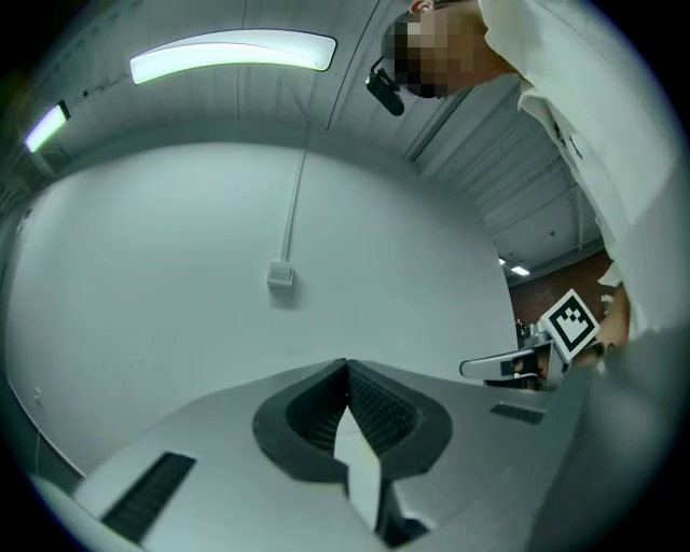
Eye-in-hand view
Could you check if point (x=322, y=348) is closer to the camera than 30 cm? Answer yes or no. No
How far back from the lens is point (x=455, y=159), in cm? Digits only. 123.0
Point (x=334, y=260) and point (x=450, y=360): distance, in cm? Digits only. 79.0
